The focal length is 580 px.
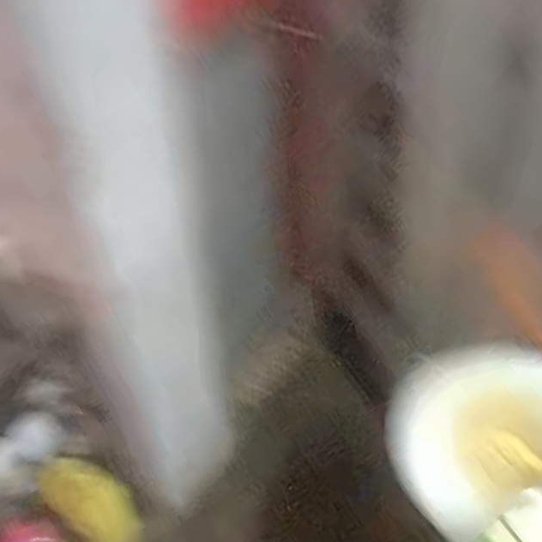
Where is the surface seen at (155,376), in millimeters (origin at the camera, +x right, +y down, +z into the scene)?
(-303, 280, 1479)

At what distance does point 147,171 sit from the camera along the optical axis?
4.428 feet

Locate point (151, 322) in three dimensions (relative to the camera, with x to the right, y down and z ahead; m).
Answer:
(-0.295, 0.130, 1.402)

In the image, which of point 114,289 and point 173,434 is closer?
point 114,289

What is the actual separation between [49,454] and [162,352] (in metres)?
0.367

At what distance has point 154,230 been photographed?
1398 millimetres

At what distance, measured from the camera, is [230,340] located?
1.523m

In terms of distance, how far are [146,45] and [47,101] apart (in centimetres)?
21.7

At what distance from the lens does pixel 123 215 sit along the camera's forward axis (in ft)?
4.480

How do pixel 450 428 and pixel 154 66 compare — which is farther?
pixel 154 66

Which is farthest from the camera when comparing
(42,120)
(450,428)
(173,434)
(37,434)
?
(173,434)

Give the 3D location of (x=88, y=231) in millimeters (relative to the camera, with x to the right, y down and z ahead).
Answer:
(-409, -86, 1293)

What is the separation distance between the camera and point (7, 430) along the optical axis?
1.253 metres

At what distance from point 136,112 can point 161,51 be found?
14.9 cm

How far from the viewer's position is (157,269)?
4.570 feet

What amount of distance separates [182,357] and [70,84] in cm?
68.9

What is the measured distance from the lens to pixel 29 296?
1244mm

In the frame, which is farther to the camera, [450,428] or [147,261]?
[147,261]

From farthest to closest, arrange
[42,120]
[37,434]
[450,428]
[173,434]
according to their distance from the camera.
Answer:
[173,434], [37,434], [42,120], [450,428]

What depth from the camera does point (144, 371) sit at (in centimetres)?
145.5

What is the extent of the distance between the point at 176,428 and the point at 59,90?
85.4 centimetres

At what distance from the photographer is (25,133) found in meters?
1.174

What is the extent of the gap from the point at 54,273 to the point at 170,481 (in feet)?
1.984
